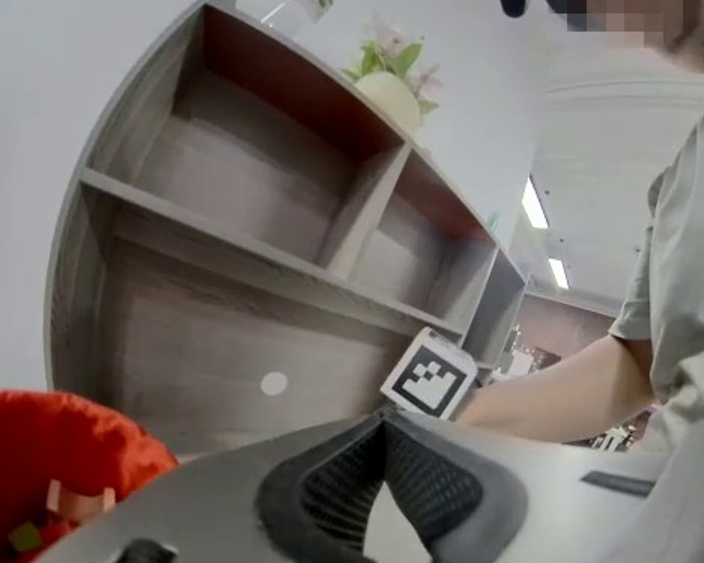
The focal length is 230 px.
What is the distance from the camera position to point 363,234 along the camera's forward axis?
0.935 ft

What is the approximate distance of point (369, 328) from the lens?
482 mm

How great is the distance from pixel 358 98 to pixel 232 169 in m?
0.198

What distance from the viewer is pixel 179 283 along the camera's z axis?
0.969 ft

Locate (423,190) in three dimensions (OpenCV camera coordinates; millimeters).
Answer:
(127, -168, 391)

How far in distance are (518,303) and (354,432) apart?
2.358 feet

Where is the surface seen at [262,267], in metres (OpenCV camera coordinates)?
(-0.139, -0.024, 0.344)

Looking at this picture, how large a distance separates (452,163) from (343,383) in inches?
23.38

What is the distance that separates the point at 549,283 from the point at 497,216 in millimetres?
4807

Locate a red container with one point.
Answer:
[8,474]

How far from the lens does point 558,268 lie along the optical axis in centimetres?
279.8

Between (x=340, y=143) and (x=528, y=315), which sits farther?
(x=528, y=315)

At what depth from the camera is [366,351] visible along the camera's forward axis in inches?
19.31

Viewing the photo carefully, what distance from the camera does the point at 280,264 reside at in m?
0.244

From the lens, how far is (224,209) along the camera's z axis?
0.307m

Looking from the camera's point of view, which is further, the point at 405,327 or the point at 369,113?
the point at 405,327

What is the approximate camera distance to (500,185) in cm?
64.2

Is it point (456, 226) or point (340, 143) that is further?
point (456, 226)
